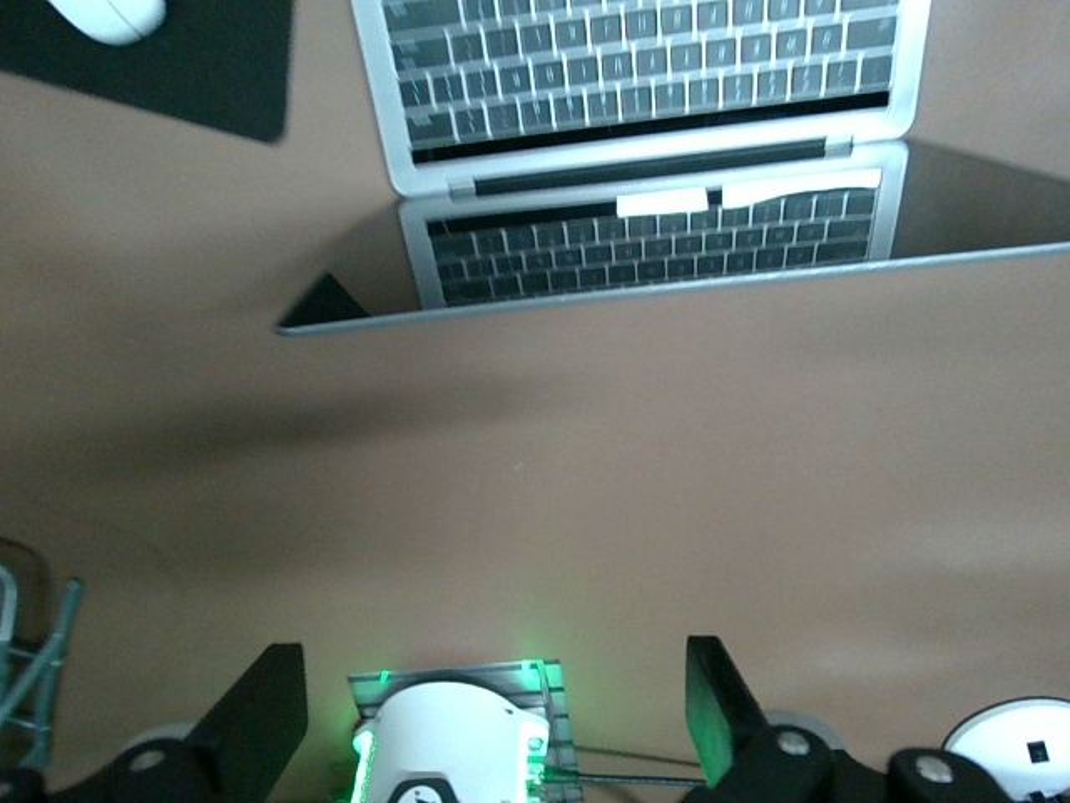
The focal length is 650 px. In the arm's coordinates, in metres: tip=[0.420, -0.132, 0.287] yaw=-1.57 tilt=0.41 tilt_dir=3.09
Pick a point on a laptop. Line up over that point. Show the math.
Laptop: pixel (585, 149)
Going straight down, the gripper lands at: (532, 291)
Gap right in the picture ≈ 0.033 m
Gap up in the picture ≈ 0.085 m
Picture right, in the arm's axes = (cos(yaw), sin(yaw)) = (cos(-1.57), sin(-1.57)) = (0.001, -1.000)
Picture up, in the arm's axes = (-sin(yaw), cos(yaw)) = (1.000, 0.001)
Move = gap right × picture right + gap up × picture up = 0.033 × (0.001, -1.000) + 0.085 × (1.000, 0.001) = (0.085, -0.033) m
New position = tip + move = (0.420, -0.132) + (0.085, -0.033) = (0.505, -0.165) m
Length of the move = √(0.085² + (-0.033)²) = 0.091 m
Already lined up (within 0.02 m)? 0.091 ≥ 0.02, so no
